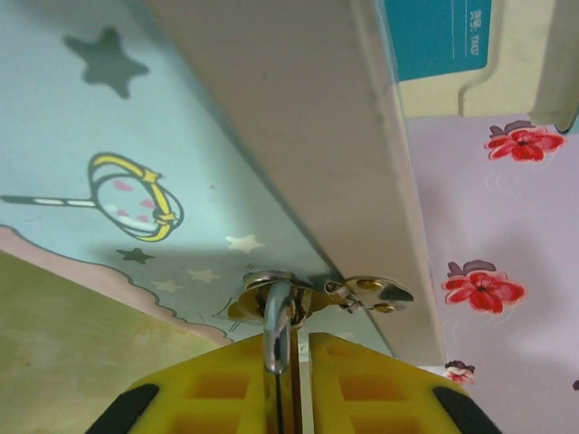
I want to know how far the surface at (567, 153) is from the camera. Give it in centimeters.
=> That's 60 cm.
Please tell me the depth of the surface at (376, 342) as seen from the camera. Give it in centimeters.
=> The camera is 11 cm from the surface at (376, 342).
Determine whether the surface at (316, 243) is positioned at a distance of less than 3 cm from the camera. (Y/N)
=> N
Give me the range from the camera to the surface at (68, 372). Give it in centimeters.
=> Looks like 10 cm.
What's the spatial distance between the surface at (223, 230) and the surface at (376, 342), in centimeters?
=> Roughly 7 cm.
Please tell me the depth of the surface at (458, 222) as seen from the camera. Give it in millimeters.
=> It's roughly 637 mm from the lens.
